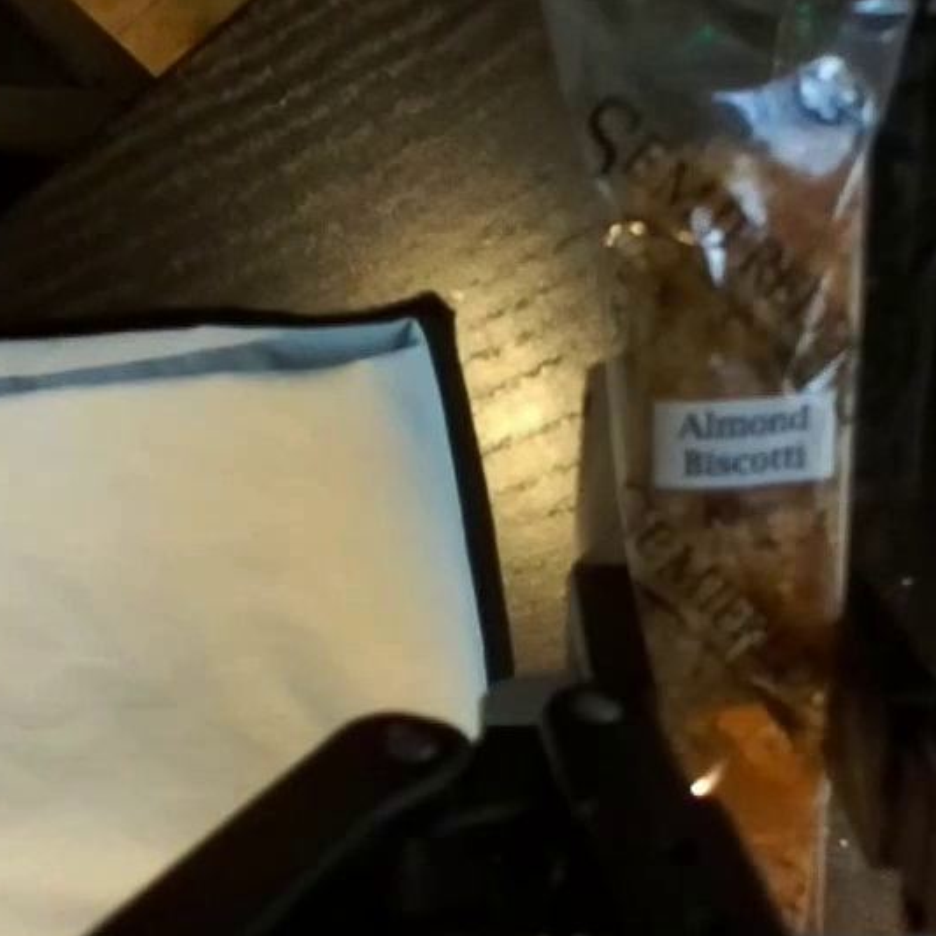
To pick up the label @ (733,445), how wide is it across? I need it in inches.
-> 0.4 inches
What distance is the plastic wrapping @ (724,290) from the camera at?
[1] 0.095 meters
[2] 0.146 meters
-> [2] 0.146 meters
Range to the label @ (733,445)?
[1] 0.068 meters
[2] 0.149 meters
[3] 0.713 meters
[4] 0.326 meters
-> [2] 0.149 meters
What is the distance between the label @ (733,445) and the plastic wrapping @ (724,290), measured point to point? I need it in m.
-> 0.018 meters
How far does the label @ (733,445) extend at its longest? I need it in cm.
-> 2.1 centimeters
